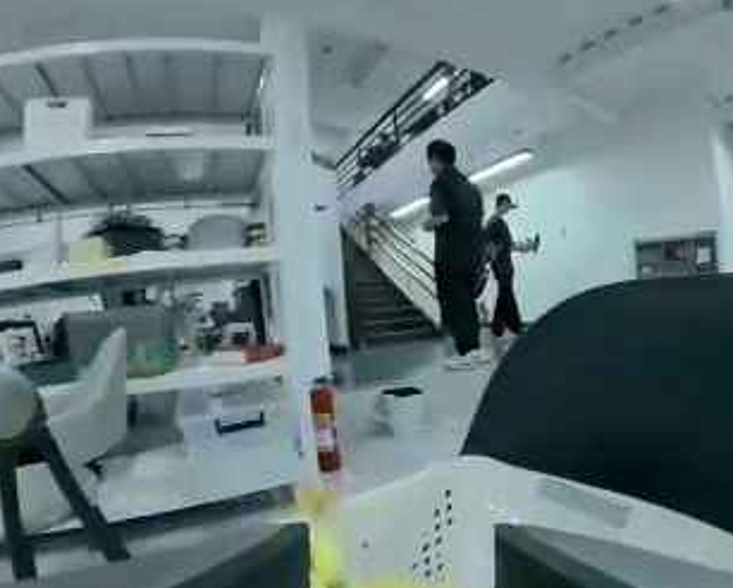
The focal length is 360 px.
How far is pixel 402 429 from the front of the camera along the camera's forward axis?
1.93 metres

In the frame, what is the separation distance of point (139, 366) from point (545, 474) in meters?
1.23

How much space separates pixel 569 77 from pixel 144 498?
160.70 inches

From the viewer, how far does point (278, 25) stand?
1864 mm

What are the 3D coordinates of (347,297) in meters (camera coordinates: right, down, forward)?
(-0.213, 0.038, 4.020)

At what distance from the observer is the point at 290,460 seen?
1.26m

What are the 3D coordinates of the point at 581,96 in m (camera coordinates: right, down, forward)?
(2.068, -2.023, 3.095)

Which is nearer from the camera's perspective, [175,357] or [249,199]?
[175,357]

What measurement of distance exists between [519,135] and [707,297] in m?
4.99

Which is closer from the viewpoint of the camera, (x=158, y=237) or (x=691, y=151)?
(x=158, y=237)

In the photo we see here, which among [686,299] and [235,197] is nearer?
[686,299]

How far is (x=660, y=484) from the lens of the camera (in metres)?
0.19

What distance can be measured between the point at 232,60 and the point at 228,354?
1.19 meters

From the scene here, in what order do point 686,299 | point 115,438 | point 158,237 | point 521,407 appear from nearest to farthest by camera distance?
point 686,299
point 521,407
point 115,438
point 158,237

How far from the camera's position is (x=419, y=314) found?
16.190ft

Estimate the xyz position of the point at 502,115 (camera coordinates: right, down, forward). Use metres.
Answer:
(1.541, -2.115, 3.926)

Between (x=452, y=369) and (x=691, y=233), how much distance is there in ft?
9.35

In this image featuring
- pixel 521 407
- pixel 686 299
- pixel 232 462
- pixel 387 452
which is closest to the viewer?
pixel 686 299

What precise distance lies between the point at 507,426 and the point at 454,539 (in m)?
0.13

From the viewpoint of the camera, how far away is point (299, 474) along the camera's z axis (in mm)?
1274

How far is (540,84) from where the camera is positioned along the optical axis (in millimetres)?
2823

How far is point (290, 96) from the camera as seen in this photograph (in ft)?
5.81

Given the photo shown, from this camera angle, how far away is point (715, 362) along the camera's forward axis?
0.610 feet
